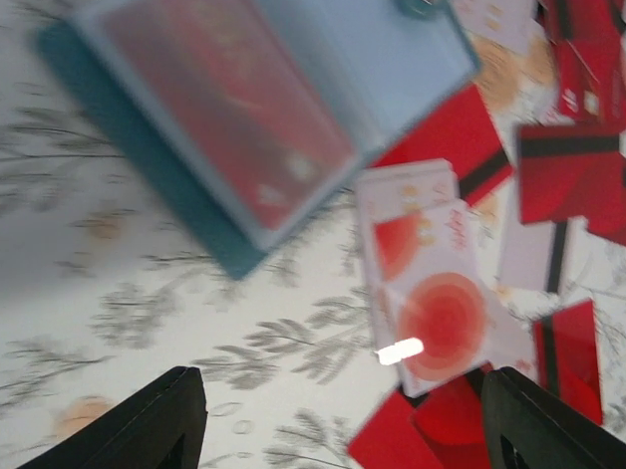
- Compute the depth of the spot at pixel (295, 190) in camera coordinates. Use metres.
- The depth is 0.164 m.
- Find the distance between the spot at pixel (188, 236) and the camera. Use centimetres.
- It's roughly 16.6 cm from the lens.
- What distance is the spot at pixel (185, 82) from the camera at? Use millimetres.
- It's about 148 mm away.
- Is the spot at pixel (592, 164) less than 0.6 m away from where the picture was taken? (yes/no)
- Yes.
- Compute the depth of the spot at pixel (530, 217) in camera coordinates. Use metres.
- The camera is 0.229 m from the spot at pixel (530, 217).
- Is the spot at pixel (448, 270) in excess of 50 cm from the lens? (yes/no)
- No.
